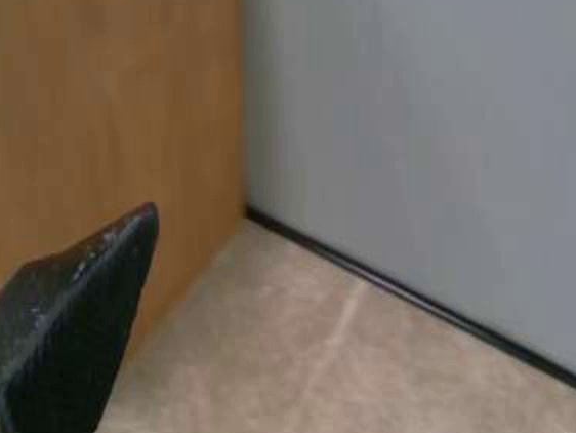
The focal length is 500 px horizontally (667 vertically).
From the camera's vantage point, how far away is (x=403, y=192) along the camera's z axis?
622 millimetres

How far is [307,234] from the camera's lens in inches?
28.16

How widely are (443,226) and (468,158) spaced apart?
8.4cm

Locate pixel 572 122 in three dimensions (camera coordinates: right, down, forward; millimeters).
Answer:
(299, -74, 494)

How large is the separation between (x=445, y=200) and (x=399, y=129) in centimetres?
9.0

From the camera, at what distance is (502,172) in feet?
1.81

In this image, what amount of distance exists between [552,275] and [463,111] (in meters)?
0.20

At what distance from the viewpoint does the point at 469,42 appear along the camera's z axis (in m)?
0.50

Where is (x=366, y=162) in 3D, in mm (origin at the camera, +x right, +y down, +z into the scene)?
(100, -52, 625)

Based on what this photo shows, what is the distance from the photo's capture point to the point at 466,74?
0.52 m

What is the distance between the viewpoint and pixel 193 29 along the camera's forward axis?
579 mm

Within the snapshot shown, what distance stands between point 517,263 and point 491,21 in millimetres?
237

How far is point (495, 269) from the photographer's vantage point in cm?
61.3

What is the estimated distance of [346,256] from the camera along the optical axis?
0.70 m

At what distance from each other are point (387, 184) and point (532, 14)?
228mm

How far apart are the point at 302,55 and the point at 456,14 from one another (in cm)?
18.5

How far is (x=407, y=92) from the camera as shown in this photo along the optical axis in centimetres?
56.0

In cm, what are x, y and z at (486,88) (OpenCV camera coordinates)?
(21.4, -10.4, 51.8)
